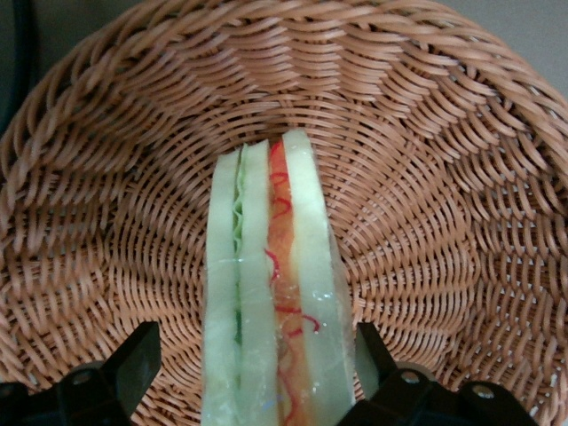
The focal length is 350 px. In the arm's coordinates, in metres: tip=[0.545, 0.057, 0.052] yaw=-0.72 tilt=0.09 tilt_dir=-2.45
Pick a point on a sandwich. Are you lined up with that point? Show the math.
Sandwich: pixel (271, 292)
Spot straight below the gripper: (261, 327)
Offset right in the image: about 0.007 m
Offset up in the image: about 0.033 m
Image right, in the arm's axes = (cos(yaw), sin(yaw)) = (cos(-0.72), sin(-0.72)) = (0.752, -0.659)
Image up, in the arm's axes = (-sin(yaw), cos(yaw)) = (0.659, 0.752)
Move = offset right * image right + offset up * image up = 0.007 * (0.752, -0.659) + 0.033 * (0.659, 0.752) = (0.027, 0.020) m
Target = tip + move = (0.545, 0.057) + (0.027, 0.020) = (0.572, 0.077) m
Distance to move = sqrt(0.027^2 + 0.020^2) = 0.034 m
Lined up (within 0.02 m)? 0.034 >= 0.02, so no
